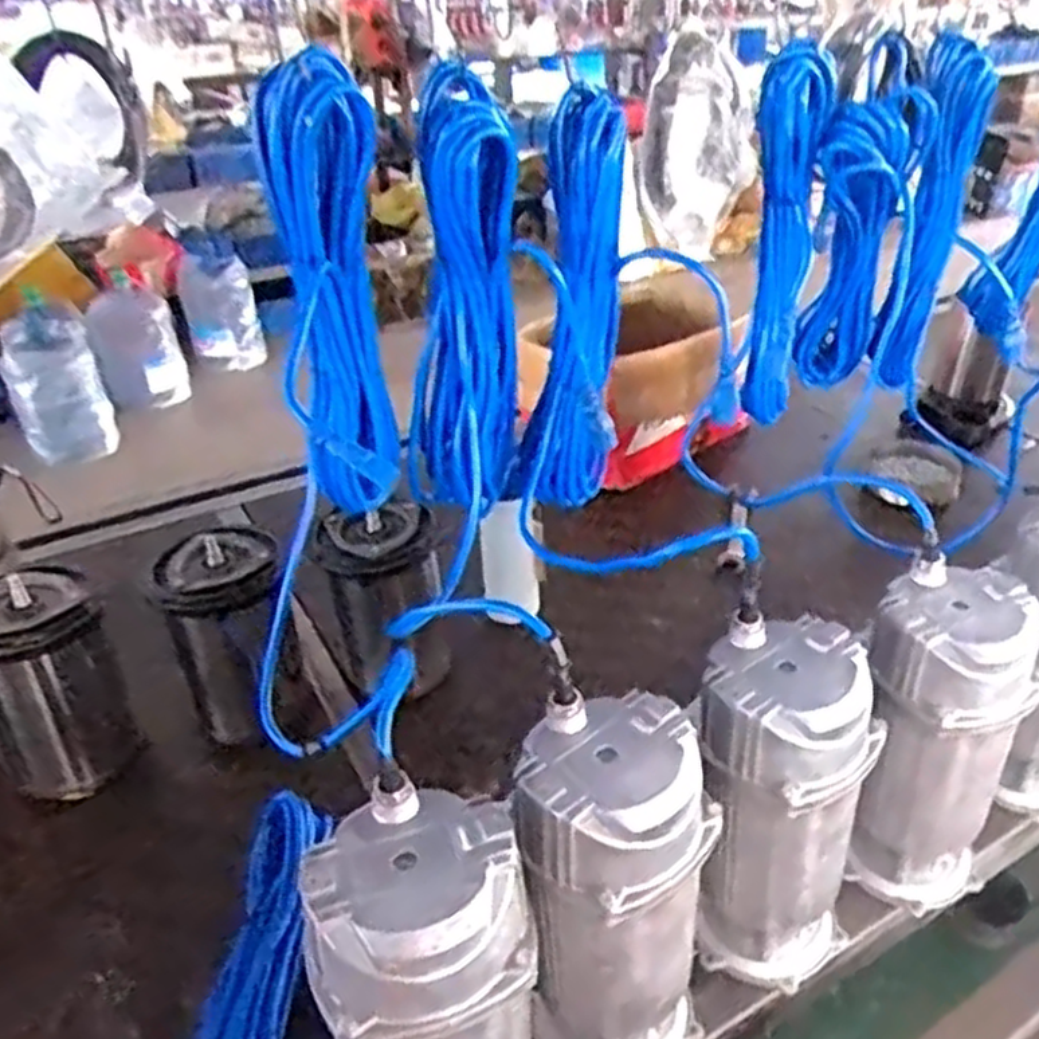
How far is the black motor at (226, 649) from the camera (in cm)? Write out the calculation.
Edges: (203, 529), (255, 744)
Actual span ≈ 23.6 cm
Span in the image = sqrt((255 - 203)^2 + (744 - 529)^2) = 221 px
Focal length ≈ 950 px
Distance = focal length * actual span / span in the image = 950 * 23.6 / 221 = 101.4 cm
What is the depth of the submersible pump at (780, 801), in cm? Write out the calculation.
Edges: (796, 618), (794, 990)
Actual span ≈ 29.4 cm
Span in the image = sqrt((796 - 794)^2 + (990 - 618)^2) = 372 px
Distance = focal length * actual span / span in the image = 950 * 29.4 / 372 = 75.1 cm
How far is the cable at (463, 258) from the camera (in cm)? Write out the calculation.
Edges: (472, 72), (460, 507)
Actual span ≈ 36.2 cm
Span in the image = sqrt((472 - 460)^2 + (507 - 72)^2) = 435 px
Distance = focal length * actual span / span in the image = 950 * 36.2 / 435 = 79.1 cm
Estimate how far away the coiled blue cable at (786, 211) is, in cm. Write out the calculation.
Edges: (806, 42), (751, 418)
Actual span ≈ 35.9 cm
Span in the image = sqrt((806 - 751)^2 + (418 - 42)^2) = 380 px
Distance = focal length * actual span / span in the image = 950 * 35.9 / 380 = 89.8 cm
